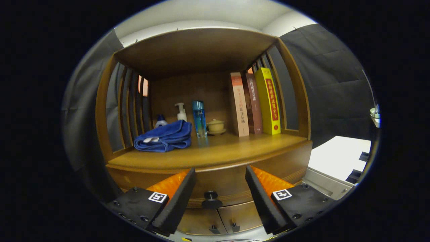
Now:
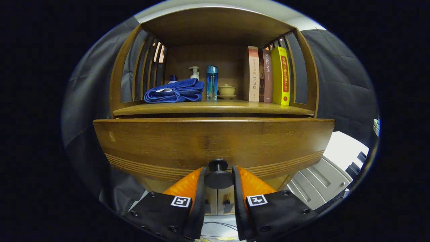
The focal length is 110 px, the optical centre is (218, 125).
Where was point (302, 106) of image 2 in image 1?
[294, 133]
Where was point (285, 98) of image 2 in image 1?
[275, 127]
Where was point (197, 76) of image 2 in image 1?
[183, 114]
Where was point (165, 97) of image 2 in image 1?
[153, 146]
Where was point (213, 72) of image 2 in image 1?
[199, 108]
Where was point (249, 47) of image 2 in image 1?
[232, 75]
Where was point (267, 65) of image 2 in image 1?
[253, 92]
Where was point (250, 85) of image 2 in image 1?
[238, 120]
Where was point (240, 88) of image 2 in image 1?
[229, 120]
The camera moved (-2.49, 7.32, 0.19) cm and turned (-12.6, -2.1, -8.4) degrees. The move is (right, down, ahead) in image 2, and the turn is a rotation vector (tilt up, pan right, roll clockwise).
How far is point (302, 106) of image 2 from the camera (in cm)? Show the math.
Same point in image 1: (294, 133)
Lens distortion: too large to triangulate
Depth by eye ≈ 26.6 cm
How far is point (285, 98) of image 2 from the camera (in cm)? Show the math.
Same point in image 1: (275, 127)
Lens distortion: too large to triangulate
Depth by eye ≈ 32.7 cm
